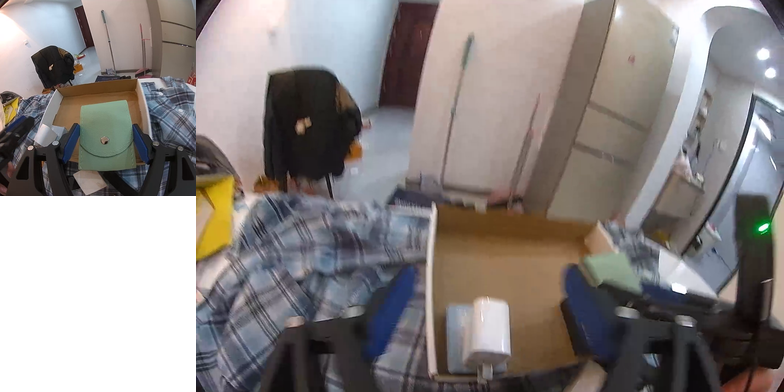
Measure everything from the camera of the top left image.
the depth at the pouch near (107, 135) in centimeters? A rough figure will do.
It's about 10 centimetres away.
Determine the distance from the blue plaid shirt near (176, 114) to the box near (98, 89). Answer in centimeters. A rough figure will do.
They're about 20 centimetres apart.
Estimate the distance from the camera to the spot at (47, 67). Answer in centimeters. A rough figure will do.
Roughly 122 centimetres.
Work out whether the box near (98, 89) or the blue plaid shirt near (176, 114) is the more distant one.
The box is deeper.
